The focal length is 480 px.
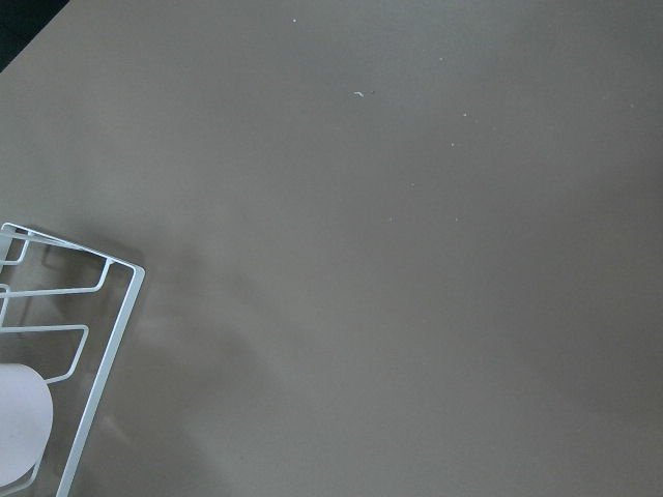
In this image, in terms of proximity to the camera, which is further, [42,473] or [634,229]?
[42,473]

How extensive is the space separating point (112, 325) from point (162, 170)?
0.134 metres

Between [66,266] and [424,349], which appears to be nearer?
[424,349]

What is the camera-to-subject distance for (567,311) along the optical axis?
1.128 ft

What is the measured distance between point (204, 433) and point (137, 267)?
0.462 ft

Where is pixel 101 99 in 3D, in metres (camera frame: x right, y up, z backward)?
(-0.202, 0.132, -0.420)

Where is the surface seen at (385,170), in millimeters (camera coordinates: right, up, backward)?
(42, 63, -376)

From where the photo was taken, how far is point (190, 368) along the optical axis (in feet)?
1.244

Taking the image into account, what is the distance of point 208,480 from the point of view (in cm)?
36.6

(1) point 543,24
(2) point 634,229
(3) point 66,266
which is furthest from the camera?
(3) point 66,266

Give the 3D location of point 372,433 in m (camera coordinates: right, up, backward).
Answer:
(0.030, -0.133, -0.353)

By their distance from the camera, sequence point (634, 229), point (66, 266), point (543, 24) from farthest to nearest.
point (66, 266) > point (543, 24) > point (634, 229)

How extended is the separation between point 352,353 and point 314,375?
0.034m

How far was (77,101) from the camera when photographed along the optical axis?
1.390 feet

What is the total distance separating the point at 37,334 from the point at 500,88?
42.4 cm

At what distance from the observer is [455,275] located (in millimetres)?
358

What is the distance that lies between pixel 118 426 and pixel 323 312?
0.187 meters

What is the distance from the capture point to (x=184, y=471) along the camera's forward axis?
36.9cm

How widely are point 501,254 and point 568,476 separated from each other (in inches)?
6.29

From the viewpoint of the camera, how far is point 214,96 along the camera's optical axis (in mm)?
405

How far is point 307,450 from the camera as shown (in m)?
0.358

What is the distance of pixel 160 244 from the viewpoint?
15.58 inches

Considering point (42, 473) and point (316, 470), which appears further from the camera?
point (42, 473)
